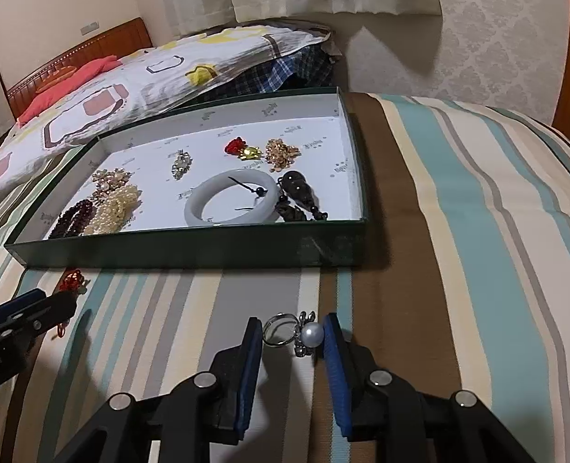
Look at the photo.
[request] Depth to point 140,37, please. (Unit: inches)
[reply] 74.8 inches
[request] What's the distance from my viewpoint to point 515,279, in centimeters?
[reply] 12.6 centimeters
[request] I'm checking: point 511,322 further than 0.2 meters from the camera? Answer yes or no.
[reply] no
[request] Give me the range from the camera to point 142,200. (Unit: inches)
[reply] 9.2 inches
